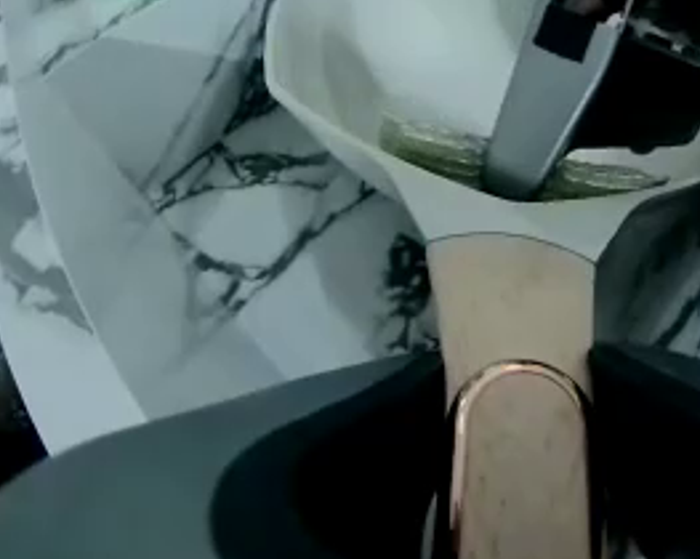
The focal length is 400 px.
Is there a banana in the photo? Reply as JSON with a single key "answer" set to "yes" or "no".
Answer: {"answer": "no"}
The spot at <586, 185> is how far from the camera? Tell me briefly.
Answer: Maybe 13.5 centimeters.
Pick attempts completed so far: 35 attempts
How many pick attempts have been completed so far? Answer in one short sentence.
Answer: 35 attempts have been completed so far.
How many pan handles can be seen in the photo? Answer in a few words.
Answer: One pan handle
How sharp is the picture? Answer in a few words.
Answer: Soft and a bit blurry
